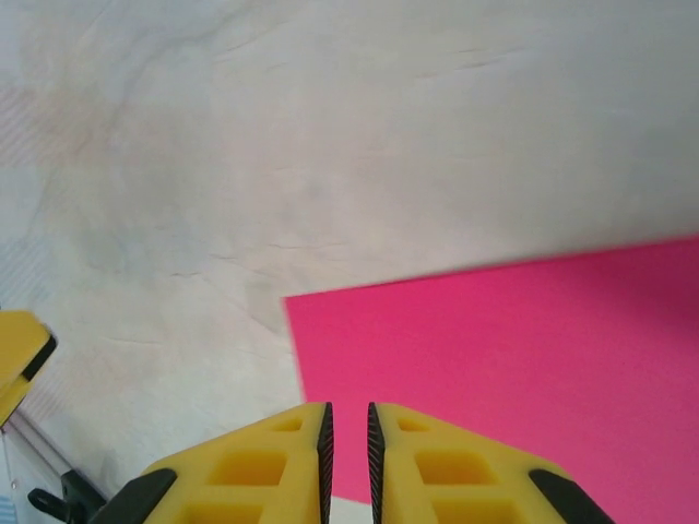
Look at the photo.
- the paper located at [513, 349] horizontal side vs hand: right
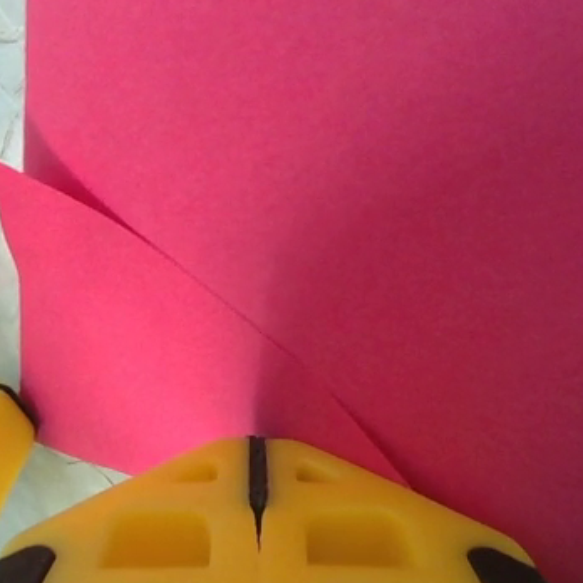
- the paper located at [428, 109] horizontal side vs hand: right
